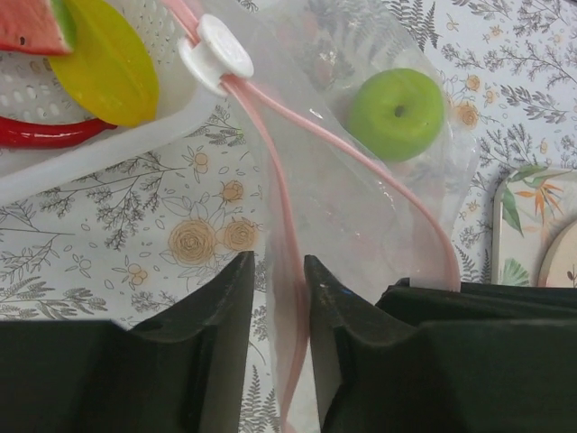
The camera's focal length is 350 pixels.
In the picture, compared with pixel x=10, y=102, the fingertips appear lower.
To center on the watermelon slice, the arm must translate left.
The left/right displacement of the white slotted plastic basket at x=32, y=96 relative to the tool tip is 18.5 cm left.
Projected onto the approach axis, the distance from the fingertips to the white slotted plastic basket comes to 15.4 cm.
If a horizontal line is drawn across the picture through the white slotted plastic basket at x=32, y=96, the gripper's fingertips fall below it.
